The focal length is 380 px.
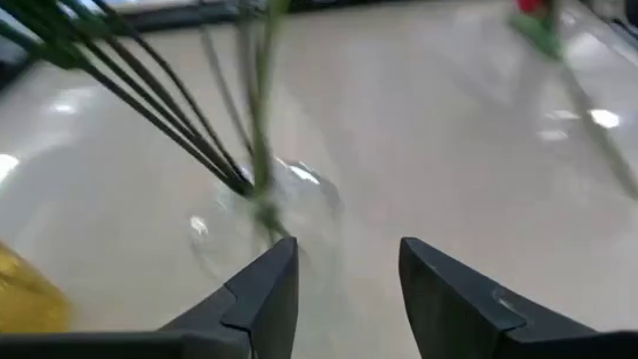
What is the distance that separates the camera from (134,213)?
0.300 meters

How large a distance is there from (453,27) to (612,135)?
23.5 centimetres

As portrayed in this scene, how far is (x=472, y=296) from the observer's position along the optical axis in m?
0.069

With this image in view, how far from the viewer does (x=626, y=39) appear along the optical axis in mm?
391

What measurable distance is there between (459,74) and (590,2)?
0.216m

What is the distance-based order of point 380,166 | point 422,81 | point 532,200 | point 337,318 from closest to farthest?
1. point 337,318
2. point 532,200
3. point 380,166
4. point 422,81

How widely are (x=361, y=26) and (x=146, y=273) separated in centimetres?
39.8

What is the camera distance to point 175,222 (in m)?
0.286

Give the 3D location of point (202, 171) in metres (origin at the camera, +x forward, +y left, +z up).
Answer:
(0.327, 0.101, 0.007)

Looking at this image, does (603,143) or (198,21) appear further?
(198,21)

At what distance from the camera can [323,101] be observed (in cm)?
38.1

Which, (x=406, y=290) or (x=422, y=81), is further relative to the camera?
(x=422, y=81)

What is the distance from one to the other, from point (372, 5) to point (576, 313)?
0.471 metres

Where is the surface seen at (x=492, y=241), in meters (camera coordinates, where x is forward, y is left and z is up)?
(0.238, -0.109, -0.039)

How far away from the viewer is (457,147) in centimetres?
30.6

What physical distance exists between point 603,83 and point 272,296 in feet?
1.291

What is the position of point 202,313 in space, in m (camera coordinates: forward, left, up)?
(0.063, 0.020, -0.023)

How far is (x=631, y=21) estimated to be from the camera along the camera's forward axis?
417 millimetres

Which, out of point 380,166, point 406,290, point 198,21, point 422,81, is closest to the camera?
point 406,290

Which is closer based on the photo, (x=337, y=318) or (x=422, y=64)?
(x=337, y=318)

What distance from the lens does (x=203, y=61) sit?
0.486 metres

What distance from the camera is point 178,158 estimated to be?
0.345 meters

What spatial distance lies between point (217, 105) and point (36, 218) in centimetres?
19.4
